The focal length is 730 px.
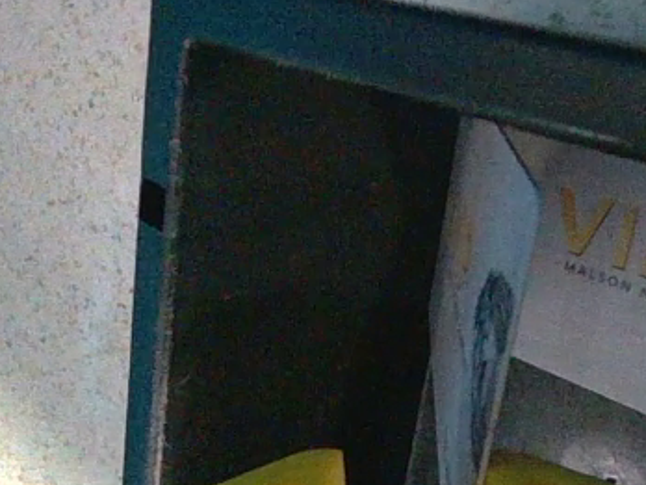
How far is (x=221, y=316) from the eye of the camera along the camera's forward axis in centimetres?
12.2

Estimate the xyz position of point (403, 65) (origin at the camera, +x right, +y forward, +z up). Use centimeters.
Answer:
(0.9, 7.6, 1.9)

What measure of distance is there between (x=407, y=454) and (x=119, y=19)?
172 mm

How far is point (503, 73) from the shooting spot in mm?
68

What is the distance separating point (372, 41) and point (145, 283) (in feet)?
0.187

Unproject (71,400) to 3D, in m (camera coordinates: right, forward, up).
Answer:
(-0.105, 0.321, -0.066)

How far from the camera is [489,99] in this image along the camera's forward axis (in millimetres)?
70

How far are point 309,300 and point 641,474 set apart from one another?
0.238 ft

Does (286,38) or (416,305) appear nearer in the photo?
(286,38)

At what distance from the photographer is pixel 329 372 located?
0.494 ft

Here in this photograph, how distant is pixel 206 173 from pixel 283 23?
30 millimetres

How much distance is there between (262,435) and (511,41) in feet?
0.317

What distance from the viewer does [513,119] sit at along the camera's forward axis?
0.069 meters

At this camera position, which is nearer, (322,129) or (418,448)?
(322,129)

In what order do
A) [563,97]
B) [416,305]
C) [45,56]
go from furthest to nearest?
[45,56] > [416,305] > [563,97]

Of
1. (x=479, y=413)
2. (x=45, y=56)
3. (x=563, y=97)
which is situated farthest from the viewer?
(x=45, y=56)

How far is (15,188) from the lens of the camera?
0.327 metres

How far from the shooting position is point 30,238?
324 mm

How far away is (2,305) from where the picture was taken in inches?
13.98

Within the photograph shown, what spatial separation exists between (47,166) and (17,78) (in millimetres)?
40

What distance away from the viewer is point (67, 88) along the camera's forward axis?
284 millimetres

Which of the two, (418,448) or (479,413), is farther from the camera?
(418,448)

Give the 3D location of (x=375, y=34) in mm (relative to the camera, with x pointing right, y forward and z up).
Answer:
(6, 78, 23)
